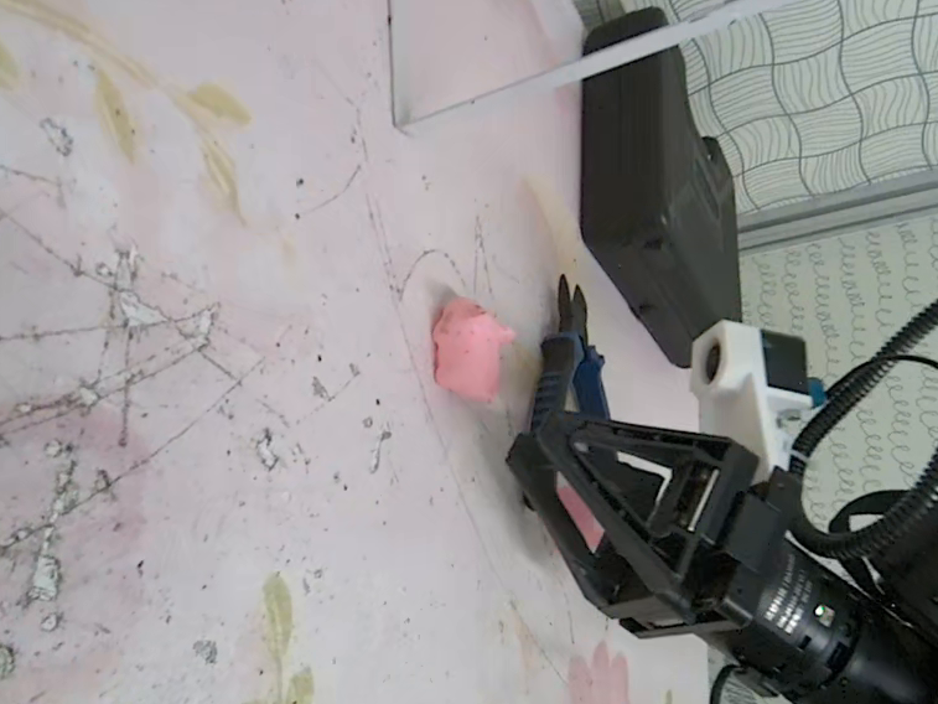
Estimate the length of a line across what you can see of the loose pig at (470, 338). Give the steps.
Physical span ~ 4.0 cm
Edge pixels: (453, 393), (481, 306)
Span in pixels = sqrt((481 - 453)**2 + (393 - 306)**2) = 91 px
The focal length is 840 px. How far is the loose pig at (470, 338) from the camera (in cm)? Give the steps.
Distance = focal length * physical span / span in pixels = 840 * 4.0 / 91 = 36.9 cm
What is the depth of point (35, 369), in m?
0.217
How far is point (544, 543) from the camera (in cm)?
47.2
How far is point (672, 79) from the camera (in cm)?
62.9
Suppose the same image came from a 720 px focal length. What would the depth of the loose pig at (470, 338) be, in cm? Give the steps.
Distance = focal length * physical span / span in pixels = 720 * 4.0 / 91 = 31.6 cm
